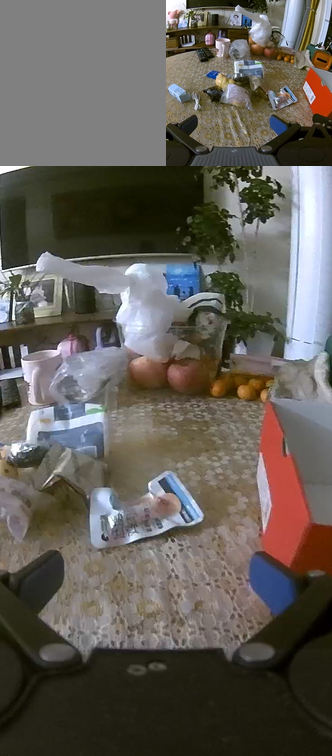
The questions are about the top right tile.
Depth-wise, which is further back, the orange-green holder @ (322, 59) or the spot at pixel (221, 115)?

orange-green holder @ (322, 59)

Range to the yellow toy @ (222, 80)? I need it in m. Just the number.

0.351

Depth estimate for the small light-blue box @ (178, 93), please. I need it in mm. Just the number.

288

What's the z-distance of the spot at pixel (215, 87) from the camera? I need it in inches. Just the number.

13.8

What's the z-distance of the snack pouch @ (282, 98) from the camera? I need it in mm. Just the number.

362

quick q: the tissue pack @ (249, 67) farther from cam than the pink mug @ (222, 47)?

no

